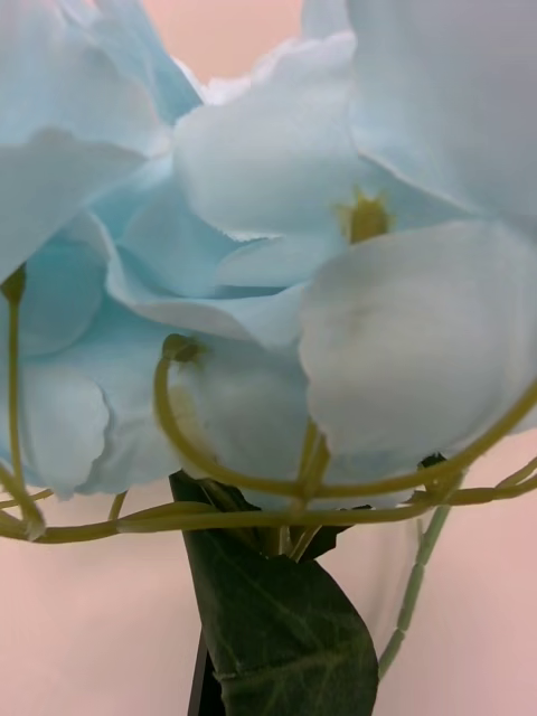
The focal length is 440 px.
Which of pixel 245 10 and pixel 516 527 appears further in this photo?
pixel 516 527

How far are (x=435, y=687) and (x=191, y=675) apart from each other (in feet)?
0.434

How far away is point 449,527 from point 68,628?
183mm

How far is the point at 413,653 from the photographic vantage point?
22.4cm

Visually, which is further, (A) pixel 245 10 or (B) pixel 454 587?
(B) pixel 454 587

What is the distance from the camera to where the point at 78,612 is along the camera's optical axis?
0.180 metres

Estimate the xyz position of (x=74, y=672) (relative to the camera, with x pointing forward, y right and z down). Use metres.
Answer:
(0.181, -0.080, 0.132)

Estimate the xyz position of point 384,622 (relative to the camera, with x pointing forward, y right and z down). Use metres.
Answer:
(0.218, 0.059, 0.133)

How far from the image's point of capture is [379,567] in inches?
8.48

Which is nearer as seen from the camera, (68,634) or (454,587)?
(68,634)

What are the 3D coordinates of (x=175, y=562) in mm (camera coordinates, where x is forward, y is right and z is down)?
(189, -39, 88)

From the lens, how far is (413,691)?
0.742 ft

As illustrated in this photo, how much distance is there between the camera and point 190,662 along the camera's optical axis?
194 millimetres

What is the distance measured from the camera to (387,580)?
0.217 meters

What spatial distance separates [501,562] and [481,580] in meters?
0.015

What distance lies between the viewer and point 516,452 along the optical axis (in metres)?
0.232

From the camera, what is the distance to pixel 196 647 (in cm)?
19.4

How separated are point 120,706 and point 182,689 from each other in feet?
0.087

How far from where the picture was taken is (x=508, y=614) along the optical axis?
23.9 centimetres

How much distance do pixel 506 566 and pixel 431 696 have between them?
0.259ft
